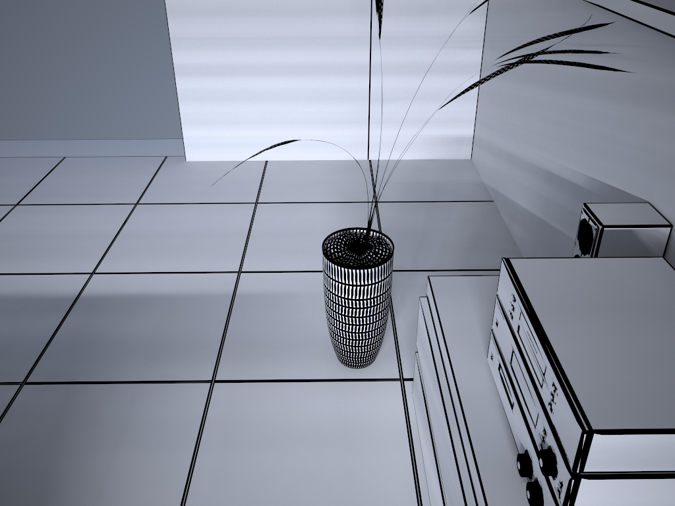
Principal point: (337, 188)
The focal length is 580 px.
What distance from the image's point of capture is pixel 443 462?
1249 millimetres

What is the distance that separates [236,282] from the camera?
233 centimetres

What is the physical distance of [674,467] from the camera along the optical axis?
2.71ft

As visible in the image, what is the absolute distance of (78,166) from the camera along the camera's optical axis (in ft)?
11.0

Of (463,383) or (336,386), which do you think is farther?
(336,386)

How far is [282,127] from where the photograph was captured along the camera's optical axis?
130 inches

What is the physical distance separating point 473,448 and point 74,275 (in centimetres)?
185

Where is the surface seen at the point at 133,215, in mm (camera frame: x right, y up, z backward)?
(-992, -130, -2824)

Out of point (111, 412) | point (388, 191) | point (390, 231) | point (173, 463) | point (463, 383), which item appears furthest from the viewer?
point (388, 191)

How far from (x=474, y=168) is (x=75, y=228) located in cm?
210

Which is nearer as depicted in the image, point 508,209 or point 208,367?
point 208,367

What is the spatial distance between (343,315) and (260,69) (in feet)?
5.89

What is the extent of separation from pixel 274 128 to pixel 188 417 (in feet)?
6.19

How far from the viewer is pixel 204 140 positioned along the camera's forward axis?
334cm

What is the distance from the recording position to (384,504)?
1477 millimetres

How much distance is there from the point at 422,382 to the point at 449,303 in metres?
0.25

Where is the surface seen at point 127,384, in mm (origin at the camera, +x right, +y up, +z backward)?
(-666, -622, -1844)

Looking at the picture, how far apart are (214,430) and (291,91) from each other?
197 centimetres

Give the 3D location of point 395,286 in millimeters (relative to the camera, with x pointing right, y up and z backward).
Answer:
(228, -390, -2298)

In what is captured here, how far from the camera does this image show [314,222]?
2755mm

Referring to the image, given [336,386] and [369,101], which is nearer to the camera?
[336,386]

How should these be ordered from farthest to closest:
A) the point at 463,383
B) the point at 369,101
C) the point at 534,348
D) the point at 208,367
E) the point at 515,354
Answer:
1. the point at 369,101
2. the point at 208,367
3. the point at 463,383
4. the point at 515,354
5. the point at 534,348

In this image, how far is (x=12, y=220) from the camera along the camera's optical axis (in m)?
2.78
